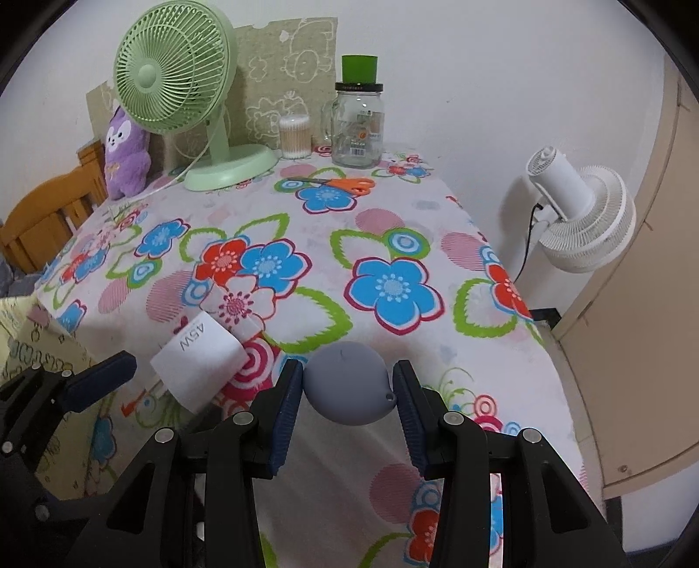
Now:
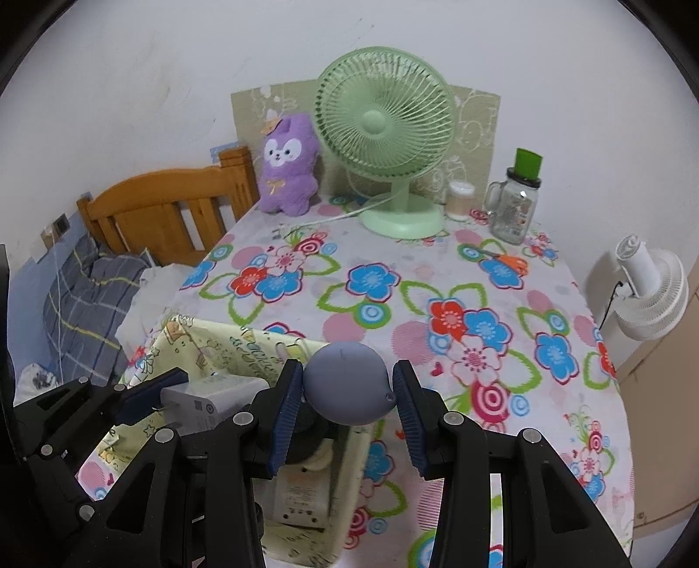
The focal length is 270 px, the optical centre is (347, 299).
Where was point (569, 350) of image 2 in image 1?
[425, 278]
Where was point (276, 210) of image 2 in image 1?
[119, 195]
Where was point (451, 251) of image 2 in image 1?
[266, 187]
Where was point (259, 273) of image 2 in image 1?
[82, 258]
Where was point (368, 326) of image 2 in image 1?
[134, 286]
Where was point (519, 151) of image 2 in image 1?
[344, 58]
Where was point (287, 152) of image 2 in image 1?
[120, 134]
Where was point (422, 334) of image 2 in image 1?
[181, 284]
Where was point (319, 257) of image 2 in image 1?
[130, 228]
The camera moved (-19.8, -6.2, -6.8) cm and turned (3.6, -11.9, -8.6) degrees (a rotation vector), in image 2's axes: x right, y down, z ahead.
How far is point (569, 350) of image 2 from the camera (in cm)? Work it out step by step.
Same point in image 1: (425, 278)
Lens distortion: too large to triangulate
Estimated depth ~ 27.8 cm
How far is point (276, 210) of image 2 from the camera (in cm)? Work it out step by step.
Same point in image 1: (119, 195)
Lens distortion: too large to triangulate
Estimated depth ~ 55.2 cm
